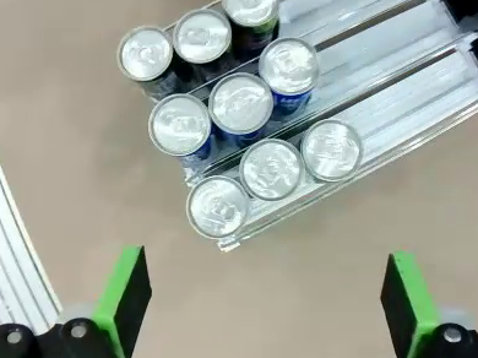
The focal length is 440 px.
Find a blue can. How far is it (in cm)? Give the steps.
Location: (288, 59)
Opposite edges: (268, 83), (317, 65)
Size in pixels = √((317 - 268)² + (83 - 65)²) = 52 px
Physical size ≈ 4.5 cm
Depth = focal length × physical size / size in pixels = 440 × 4.5 / 52 = 38.1 cm
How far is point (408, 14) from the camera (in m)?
0.512
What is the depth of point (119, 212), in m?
0.494
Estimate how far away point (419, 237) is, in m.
0.486
